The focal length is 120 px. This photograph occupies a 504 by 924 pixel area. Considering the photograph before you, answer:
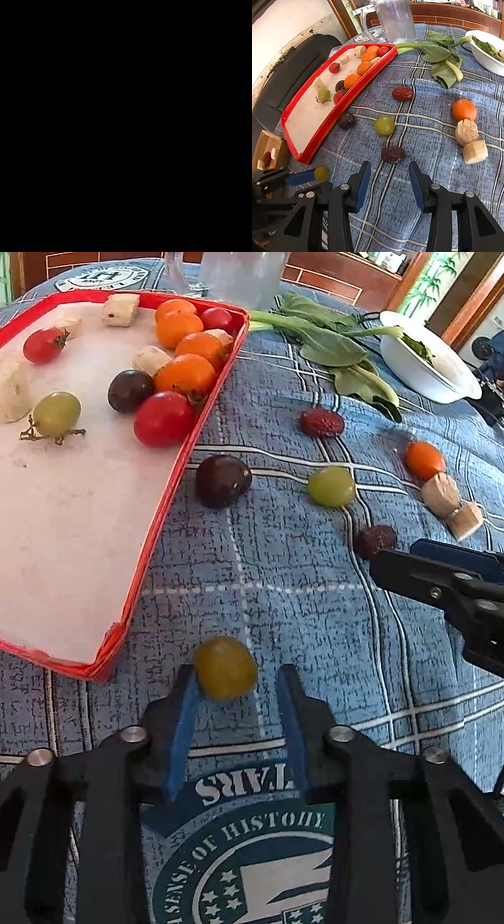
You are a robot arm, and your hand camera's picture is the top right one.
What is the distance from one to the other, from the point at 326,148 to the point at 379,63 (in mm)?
175

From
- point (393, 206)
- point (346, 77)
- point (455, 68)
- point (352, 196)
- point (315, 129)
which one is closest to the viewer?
point (352, 196)

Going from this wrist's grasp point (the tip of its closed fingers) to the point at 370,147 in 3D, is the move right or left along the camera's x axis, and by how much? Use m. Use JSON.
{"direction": "left", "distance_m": 0.023}

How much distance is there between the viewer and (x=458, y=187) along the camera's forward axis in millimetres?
97

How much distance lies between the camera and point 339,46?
0.770 meters

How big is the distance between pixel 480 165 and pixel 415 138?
9.1 centimetres

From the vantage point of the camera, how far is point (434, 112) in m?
0.148

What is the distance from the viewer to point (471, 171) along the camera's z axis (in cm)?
9.8

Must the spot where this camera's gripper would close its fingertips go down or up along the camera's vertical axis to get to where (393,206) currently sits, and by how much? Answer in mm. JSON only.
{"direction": "down", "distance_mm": 46}

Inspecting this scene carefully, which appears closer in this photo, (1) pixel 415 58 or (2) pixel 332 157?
(2) pixel 332 157

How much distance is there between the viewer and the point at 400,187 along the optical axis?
0.120 metres

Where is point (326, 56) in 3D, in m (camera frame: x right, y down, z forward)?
(-0.501, -0.651, 0.911)

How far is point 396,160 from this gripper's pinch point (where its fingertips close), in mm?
10

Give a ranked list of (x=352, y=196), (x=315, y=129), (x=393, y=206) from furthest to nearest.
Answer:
1. (x=315, y=129)
2. (x=393, y=206)
3. (x=352, y=196)

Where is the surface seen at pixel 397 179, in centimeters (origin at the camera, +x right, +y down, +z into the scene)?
(2.2, 6.1, 12.6)

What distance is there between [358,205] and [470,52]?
13.94 inches

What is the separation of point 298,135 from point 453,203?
289 millimetres

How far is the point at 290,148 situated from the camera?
17.9 cm

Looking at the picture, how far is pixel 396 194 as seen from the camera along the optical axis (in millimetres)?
118

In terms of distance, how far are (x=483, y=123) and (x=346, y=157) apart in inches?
7.83

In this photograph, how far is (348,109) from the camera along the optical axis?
0.675 ft

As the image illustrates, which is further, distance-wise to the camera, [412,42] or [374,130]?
[412,42]

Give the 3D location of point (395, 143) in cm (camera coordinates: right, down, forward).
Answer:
(2.1, 2.2, 14.7)

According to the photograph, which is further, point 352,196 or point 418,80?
point 418,80

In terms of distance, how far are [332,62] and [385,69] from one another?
0.198 metres

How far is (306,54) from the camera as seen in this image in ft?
2.567

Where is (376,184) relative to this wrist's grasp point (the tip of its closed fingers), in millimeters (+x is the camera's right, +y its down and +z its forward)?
(-16, 26, 4)
